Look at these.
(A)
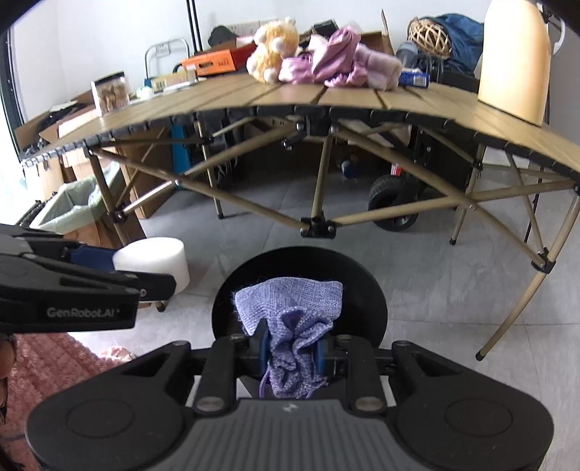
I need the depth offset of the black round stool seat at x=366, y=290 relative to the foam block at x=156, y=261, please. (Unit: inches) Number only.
7.5
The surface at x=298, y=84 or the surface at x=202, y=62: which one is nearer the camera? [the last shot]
surface at x=298, y=84
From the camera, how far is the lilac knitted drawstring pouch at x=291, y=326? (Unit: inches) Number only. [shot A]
4.6
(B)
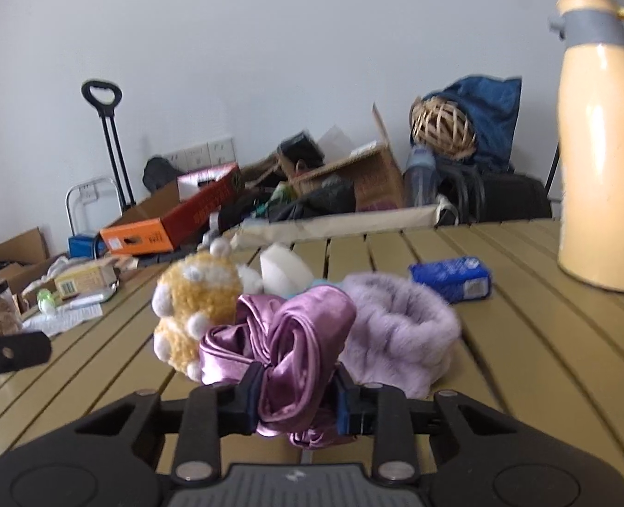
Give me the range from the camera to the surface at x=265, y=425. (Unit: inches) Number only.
4.3
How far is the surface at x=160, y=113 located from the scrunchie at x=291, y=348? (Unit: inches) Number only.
48.2
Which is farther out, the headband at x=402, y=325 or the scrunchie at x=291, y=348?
headband
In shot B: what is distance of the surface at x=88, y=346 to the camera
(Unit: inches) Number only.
12.9
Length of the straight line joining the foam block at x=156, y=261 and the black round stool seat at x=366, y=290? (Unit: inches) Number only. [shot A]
10.9
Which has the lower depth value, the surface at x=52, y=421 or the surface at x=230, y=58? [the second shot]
surface at x=52, y=421
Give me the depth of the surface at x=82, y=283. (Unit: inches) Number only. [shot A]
3.7
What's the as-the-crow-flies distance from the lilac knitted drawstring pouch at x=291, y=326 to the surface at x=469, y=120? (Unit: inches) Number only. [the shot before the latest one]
9.5
